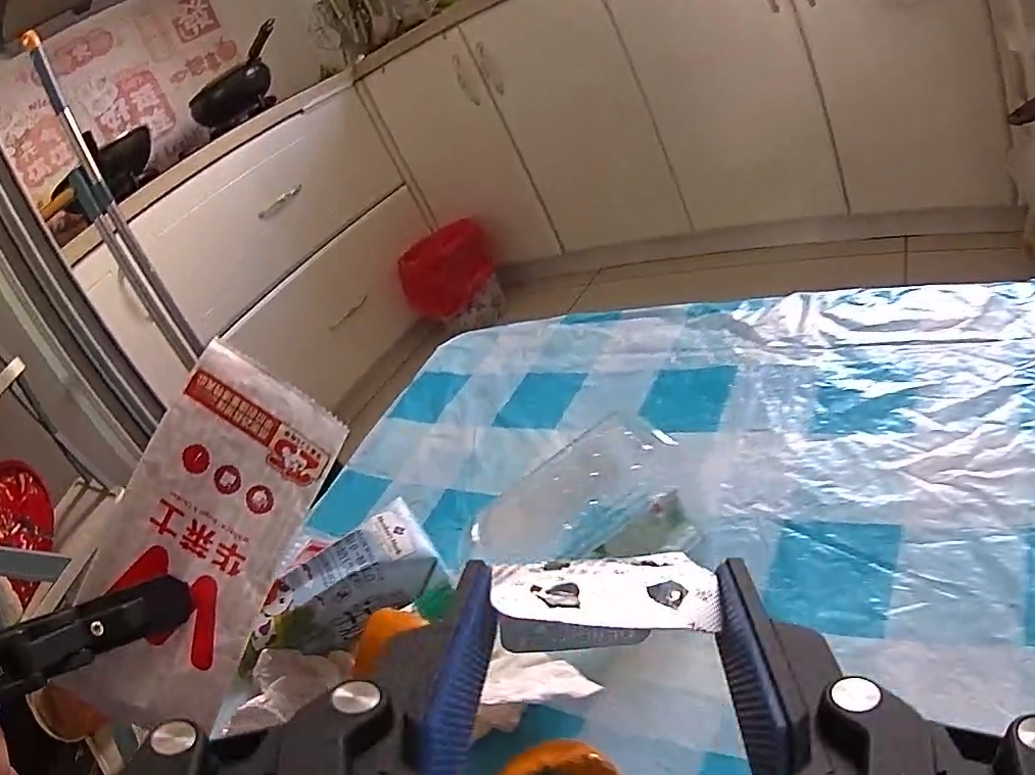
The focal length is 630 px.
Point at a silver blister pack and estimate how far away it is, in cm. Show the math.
Location: (607, 604)
Opposite edges: (497, 611), (716, 591)
Apparent span = √((716 - 497)² + (611 - 591)²) = 220 px
Actual span ≈ 4.1 cm
Distance = focal length · actual span / apparent span = 630 · 4.1 / 220 = 11.7 cm
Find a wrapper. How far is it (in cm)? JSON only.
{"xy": [229, 518], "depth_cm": 19.7}
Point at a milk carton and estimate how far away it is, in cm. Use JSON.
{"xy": [372, 569], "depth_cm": 28.4}
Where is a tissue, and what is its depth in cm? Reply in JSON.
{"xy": [535, 686], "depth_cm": 22.7}
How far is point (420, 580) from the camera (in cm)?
29.8
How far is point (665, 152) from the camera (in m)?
1.278
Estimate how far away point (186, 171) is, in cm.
103.9
